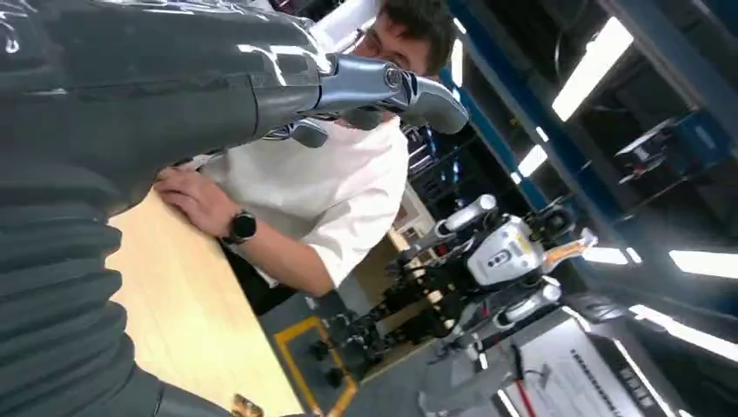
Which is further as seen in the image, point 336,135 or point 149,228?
point 336,135

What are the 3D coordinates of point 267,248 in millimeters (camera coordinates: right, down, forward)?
(-192, 68, 668)

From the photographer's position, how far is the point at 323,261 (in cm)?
73.9

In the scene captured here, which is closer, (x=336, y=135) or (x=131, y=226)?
(x=131, y=226)

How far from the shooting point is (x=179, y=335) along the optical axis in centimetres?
44.9

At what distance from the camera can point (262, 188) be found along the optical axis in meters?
0.79

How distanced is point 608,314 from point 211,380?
491.2cm

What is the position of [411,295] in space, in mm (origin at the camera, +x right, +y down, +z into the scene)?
(203, 481, 2095)

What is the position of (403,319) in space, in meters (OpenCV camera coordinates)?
(0.172, 0.664, 2.270)

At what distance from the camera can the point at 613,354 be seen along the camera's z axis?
595.7 cm

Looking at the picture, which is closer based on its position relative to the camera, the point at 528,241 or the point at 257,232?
the point at 257,232

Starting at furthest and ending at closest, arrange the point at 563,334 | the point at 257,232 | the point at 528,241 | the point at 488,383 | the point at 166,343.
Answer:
the point at 563,334
the point at 488,383
the point at 528,241
the point at 257,232
the point at 166,343

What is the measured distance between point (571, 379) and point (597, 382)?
399 millimetres

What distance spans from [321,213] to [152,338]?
43.7cm

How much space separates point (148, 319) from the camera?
42.2 cm

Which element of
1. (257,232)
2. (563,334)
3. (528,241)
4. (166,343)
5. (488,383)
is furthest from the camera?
(563,334)

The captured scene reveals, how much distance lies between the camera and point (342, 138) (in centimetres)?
77.4

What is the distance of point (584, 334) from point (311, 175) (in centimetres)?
670.4

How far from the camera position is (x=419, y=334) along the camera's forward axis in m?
2.14

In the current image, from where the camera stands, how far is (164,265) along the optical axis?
49.1 centimetres

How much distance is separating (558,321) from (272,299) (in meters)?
6.36

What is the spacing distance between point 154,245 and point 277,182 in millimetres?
330

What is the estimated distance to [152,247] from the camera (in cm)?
49.1
